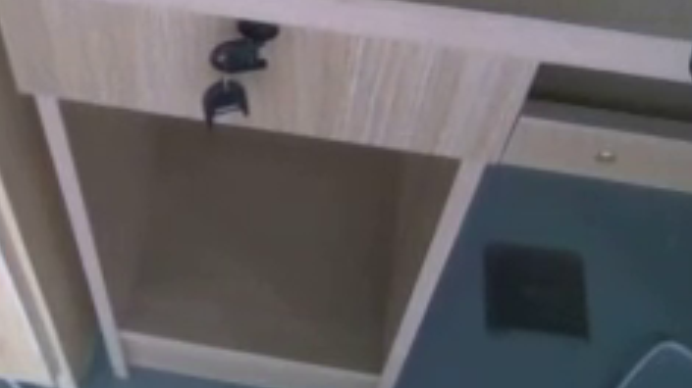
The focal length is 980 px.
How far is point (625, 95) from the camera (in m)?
0.534
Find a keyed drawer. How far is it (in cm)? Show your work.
Pixel: (357, 89)
Edge pixels: (3, 37), (516, 113)
Size in pixels = sqrt((516 - 3)^2 + (113 - 37)^2) = 519 px
Actual size ≈ 28.4 cm
Depth = focal length * actual size / size in pixels = 980 * 28.4 / 519 = 53.6 cm
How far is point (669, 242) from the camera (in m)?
1.141
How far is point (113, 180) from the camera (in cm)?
79.8
